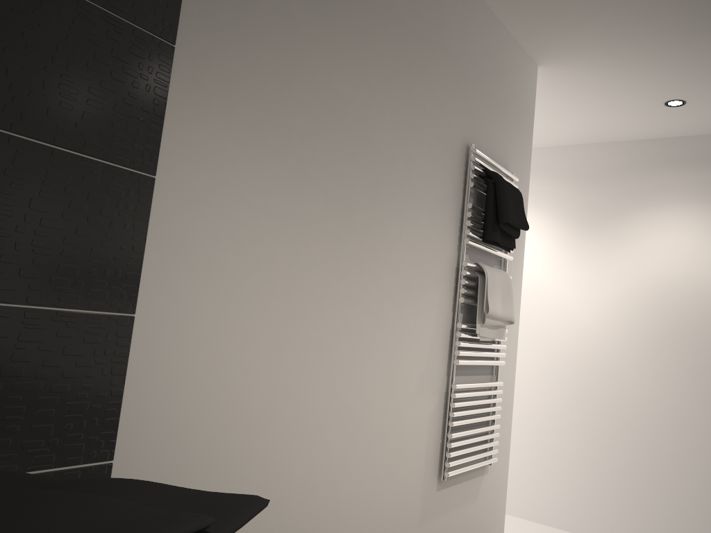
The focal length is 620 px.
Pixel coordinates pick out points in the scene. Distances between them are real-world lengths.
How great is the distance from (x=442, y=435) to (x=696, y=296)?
224 centimetres

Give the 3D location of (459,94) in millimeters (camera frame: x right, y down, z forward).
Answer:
(401, -585, 2376)

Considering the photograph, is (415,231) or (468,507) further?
(468,507)

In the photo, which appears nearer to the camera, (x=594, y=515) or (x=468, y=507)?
(x=468, y=507)

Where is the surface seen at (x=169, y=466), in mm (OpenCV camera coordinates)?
(-389, 461, 1290)

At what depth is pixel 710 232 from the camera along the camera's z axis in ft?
12.1

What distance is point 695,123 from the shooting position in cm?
363

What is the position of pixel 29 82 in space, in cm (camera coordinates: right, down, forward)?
(-55, -28, 104)

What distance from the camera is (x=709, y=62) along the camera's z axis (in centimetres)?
287

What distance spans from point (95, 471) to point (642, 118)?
11.5 feet

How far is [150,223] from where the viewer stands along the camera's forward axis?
48.9 inches

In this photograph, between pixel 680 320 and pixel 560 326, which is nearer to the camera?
pixel 680 320

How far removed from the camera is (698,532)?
3.49 meters

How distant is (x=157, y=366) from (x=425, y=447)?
1240 millimetres

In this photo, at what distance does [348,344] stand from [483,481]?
1.23 m

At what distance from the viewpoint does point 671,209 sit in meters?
3.84

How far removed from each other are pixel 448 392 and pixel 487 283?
45cm

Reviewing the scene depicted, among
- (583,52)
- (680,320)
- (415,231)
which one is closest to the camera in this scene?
(415,231)

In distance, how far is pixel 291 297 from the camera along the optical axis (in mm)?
1597

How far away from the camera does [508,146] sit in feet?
9.18

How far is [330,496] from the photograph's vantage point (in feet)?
5.73

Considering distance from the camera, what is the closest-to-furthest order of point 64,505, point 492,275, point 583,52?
point 64,505 → point 492,275 → point 583,52

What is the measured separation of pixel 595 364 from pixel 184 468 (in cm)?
326
